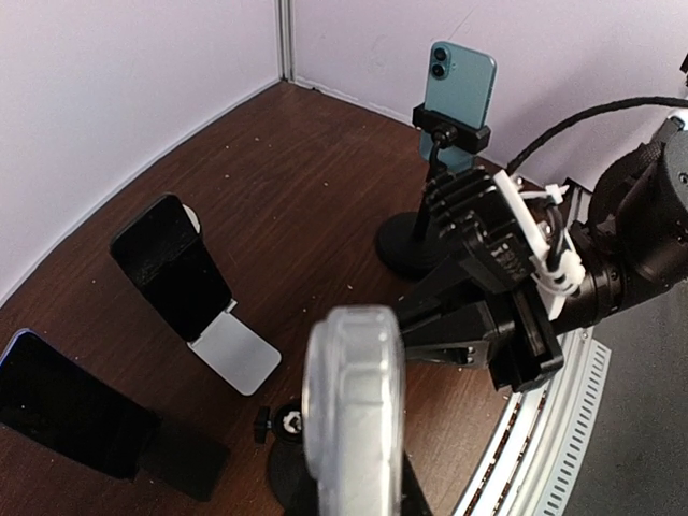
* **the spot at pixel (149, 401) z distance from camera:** 0.363 metres
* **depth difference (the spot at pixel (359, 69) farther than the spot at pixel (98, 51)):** 0.325 metres
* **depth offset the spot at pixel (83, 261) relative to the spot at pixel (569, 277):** 0.340 metres
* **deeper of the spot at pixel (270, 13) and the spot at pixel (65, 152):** the spot at pixel (270, 13)
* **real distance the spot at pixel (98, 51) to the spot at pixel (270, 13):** 0.414 metres
